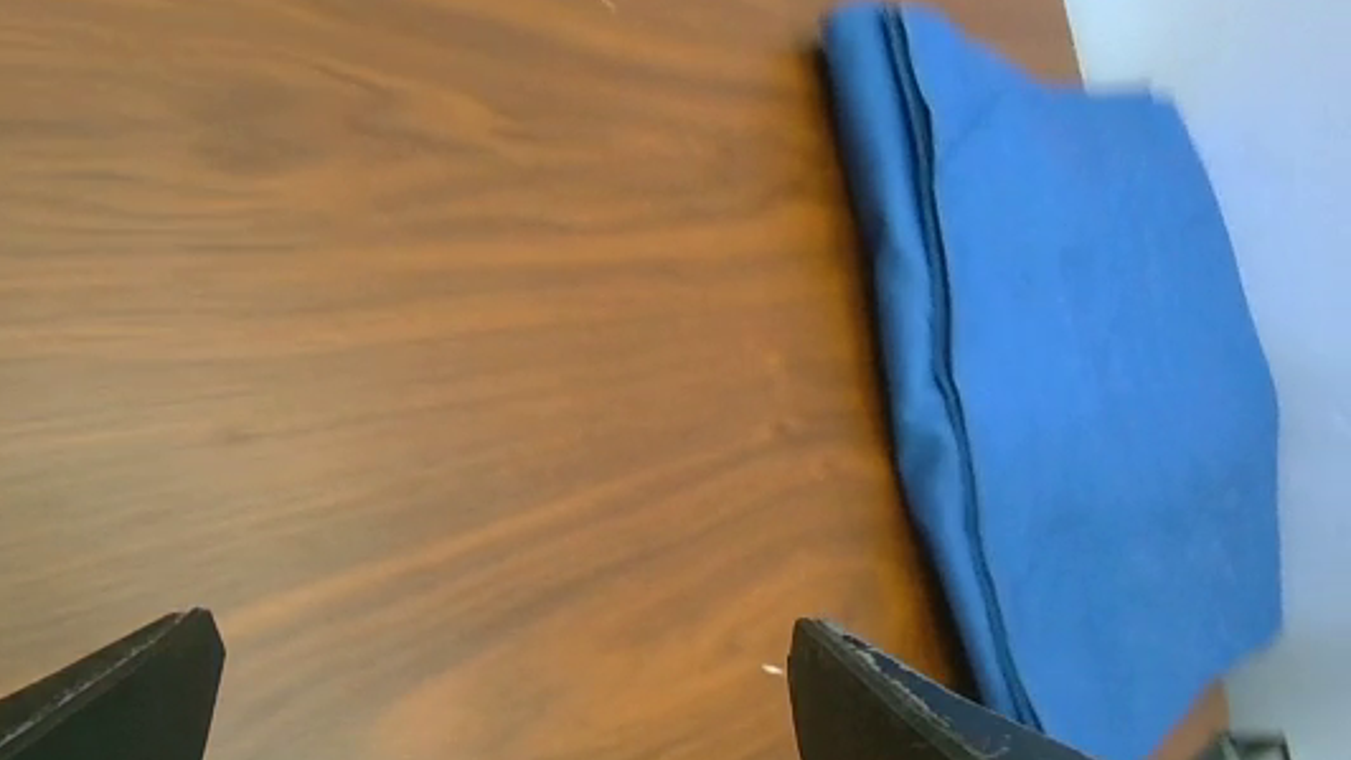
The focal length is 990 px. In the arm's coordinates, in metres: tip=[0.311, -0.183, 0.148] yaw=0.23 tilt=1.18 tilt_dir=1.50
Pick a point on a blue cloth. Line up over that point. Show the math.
Blue cloth: pixel (1083, 405)
Where the gripper would land: (217, 672)
Gap right in the picture ~ 0.384 m
Gap up in the picture ~ 0.134 m
Picture right, in the arm's axes = (cos(yaw), sin(yaw)) = (cos(0.23), sin(0.23)) = (0.974, 0.228)
Picture up, in the arm's axes = (-sin(yaw), cos(yaw)) = (-0.228, 0.974)
Move = gap right * picture right + gap up * picture up = 0.384 * (0.974, 0.228) + 0.134 * (-0.228, 0.974) = (0.343, 0.218) m
New position = tip + move = (0.311, -0.183) + (0.343, 0.218) = (0.654, 0.035) m
Length of the move = sqrt(0.343**2 + 0.218**2) = 0.406 m
Lined up before moving (within 0.02 m)? 0.406 >= 0.02, so no
